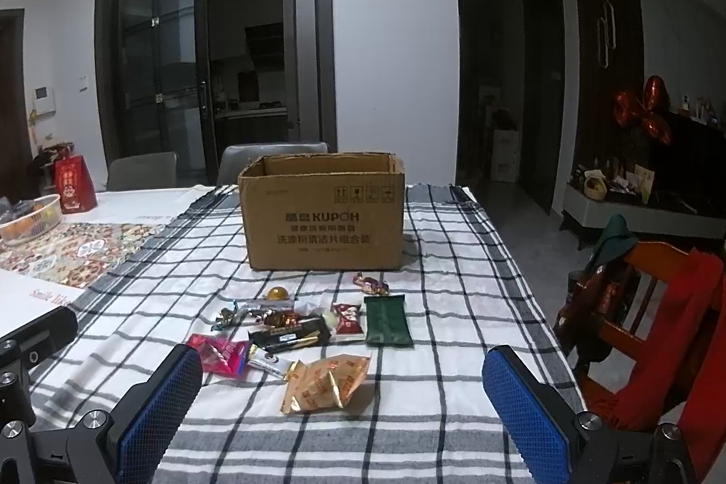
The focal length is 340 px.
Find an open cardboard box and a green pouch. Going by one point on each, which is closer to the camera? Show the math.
Open cardboard box: pixel (324, 218), depth ≈ 47.7 cm
Green pouch: pixel (386, 321), depth ≈ 39.4 cm
Compare the depths: 39.4 < 47.7
Closer: green pouch
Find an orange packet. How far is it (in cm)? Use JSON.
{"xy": [324, 385], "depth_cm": 28.1}
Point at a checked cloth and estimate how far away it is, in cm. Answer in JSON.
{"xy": [338, 446], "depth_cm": 25.4}
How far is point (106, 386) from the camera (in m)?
0.295
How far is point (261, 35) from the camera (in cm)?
327.6
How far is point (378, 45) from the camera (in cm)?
140.0
